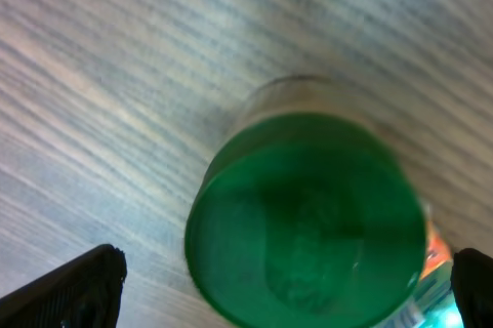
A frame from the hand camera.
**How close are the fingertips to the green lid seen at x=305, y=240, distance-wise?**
Something like 20 millimetres.

